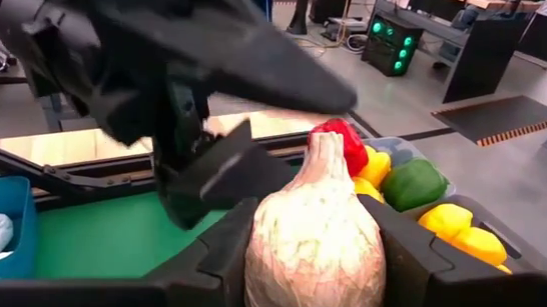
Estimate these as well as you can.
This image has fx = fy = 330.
The distance from the camera to the garlic bulb @ (314, 244) is 3.1 inches.
Measured in 3D, the distance from the garlic bulb @ (314, 244) to the spot at pixel (206, 87) is 2.5 inches.
The camera sees the spot at pixel (486, 18) at a depth of 110.9 inches.
From where the picture was taken, the spot at pixel (343, 265) is about 3.0 inches away.
A string stretched from the spot at pixel (361, 226) to the spot at pixel (486, 18) would measure 136.9 inches.
The spot at pixel (206, 87) appears at a camera distance of 4.4 inches.
